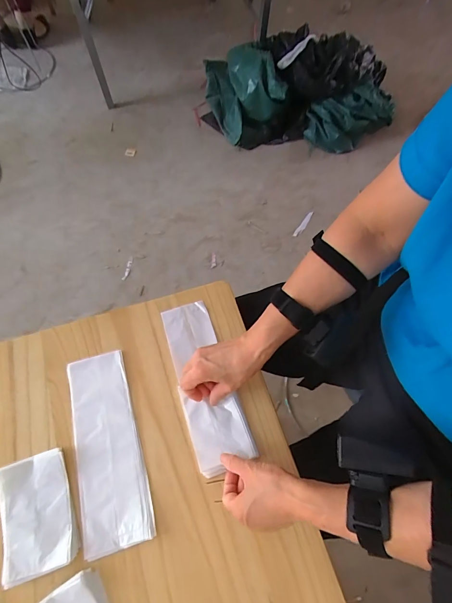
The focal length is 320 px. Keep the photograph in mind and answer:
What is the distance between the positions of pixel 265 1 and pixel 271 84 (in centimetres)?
30.7

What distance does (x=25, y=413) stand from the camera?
17.89 inches

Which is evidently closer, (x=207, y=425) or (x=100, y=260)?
(x=207, y=425)

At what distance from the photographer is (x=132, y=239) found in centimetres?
110.8

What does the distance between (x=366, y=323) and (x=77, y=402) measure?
44.3 centimetres

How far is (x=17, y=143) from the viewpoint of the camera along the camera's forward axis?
48.62 inches

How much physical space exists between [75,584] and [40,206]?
44.97 inches

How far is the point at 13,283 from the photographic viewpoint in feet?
3.428

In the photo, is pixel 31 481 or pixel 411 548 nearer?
pixel 411 548

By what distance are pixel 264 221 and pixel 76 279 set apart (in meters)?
0.674

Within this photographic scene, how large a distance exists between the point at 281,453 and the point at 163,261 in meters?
0.782

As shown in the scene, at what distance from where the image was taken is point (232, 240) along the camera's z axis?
1132mm

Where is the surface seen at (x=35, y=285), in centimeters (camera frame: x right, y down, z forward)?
(-62.2, -5.3, 105.3)

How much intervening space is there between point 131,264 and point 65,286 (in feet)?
0.730

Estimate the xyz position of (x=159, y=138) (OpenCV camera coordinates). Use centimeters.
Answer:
(-26.4, -64.6, 127.5)

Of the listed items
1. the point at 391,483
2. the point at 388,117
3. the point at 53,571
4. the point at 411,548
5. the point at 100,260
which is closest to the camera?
the point at 411,548

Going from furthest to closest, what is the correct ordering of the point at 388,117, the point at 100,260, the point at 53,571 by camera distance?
the point at 388,117, the point at 100,260, the point at 53,571

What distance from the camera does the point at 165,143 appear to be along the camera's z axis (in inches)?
49.58

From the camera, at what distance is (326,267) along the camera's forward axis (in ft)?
1.179

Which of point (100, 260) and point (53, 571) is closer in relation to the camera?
point (53, 571)

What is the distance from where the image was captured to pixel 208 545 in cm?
39.8

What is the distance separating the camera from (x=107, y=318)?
512 mm

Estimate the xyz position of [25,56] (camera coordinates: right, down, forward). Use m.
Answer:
(-0.905, -1.107, 1.456)
